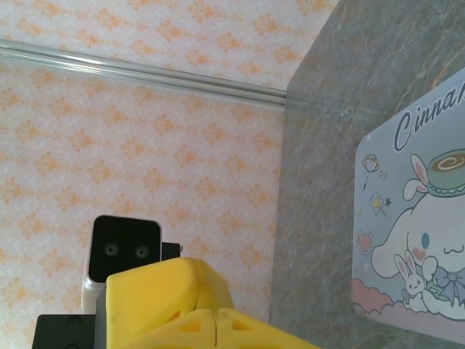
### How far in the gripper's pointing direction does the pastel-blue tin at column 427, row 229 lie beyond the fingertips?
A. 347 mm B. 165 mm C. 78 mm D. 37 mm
C

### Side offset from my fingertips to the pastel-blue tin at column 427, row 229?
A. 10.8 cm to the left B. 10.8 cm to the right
B

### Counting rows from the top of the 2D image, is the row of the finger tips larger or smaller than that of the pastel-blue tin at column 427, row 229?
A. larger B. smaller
A

